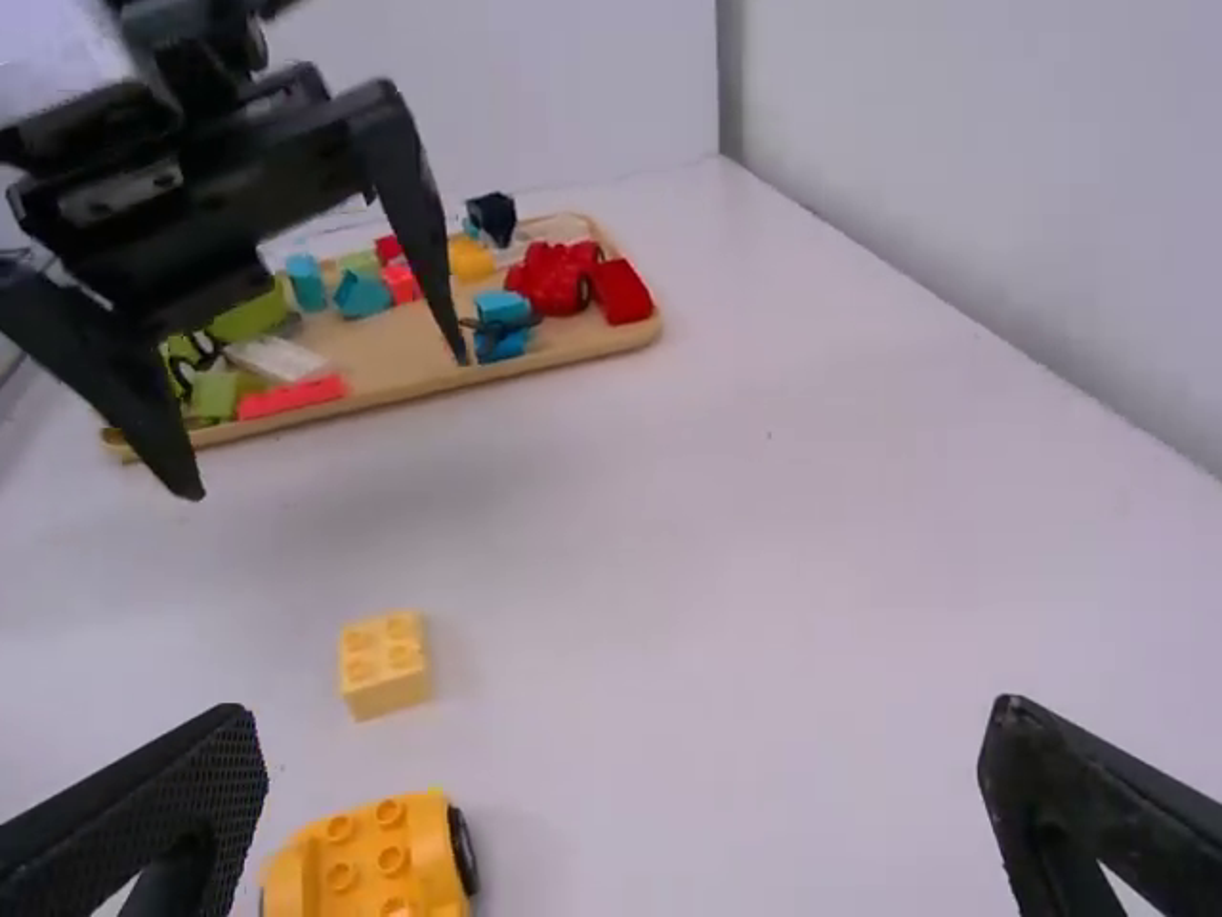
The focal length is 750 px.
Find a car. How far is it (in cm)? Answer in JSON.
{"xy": [373, 864], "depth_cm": 23.1}
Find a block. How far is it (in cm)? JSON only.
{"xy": [384, 663], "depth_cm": 29.6}
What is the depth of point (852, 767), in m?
0.262
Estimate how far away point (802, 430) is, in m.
0.422
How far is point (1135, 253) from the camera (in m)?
0.398
